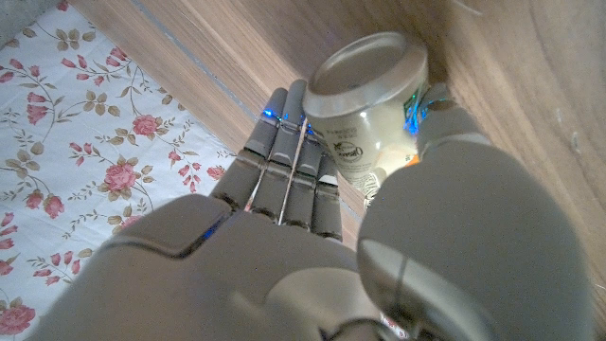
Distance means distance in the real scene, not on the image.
the spot at pixel column 393, row 43–the spot at pixel column 159, row 52 distance: 0.268 metres.
the spot at pixel column 393, row 43 vs the spot at pixel column 159, row 52 farther: The spot at pixel column 159, row 52.
further back: the spot at pixel column 503, row 22 or the spot at pixel column 320, row 17: The spot at pixel column 320, row 17.
the spot at pixel column 476, row 79 distance from lens: 0.094 metres.
